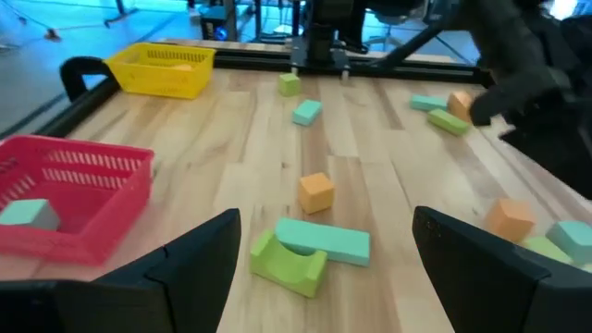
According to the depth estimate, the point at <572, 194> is 38 centimetres from the camera.
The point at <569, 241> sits 28 centimetres from the camera.
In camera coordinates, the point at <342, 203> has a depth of 34 centimetres.
